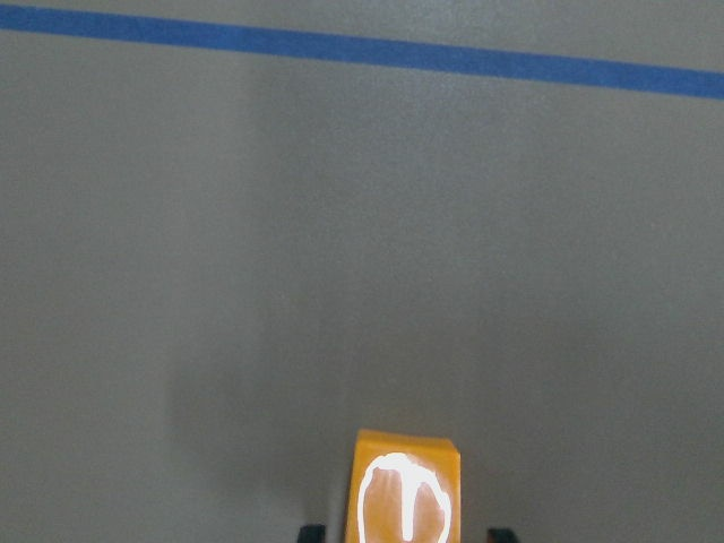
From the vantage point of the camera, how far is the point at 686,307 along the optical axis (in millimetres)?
179

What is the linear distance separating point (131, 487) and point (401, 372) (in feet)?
0.326

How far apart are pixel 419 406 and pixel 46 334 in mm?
133

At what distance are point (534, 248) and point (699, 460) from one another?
8.9 centimetres

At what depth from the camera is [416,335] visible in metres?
0.181

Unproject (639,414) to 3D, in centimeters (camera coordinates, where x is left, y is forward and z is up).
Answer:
(-9.3, 17.6, -4.9)

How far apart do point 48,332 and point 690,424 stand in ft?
0.732

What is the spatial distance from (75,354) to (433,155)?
14.4cm

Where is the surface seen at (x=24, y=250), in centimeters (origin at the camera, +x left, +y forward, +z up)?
(12.2, 18.7, 0.7)

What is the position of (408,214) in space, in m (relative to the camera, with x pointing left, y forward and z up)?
(-0.016, 0.185, 0.020)

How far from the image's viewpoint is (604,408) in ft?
0.579

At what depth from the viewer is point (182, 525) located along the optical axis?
176 millimetres

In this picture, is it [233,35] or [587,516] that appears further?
[233,35]

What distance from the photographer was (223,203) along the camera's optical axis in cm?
18.7

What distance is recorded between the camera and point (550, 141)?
18.7 centimetres

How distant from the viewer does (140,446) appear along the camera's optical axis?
179mm

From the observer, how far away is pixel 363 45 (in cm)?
19.2

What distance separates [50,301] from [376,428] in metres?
0.123

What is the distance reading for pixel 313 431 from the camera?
0.584ft
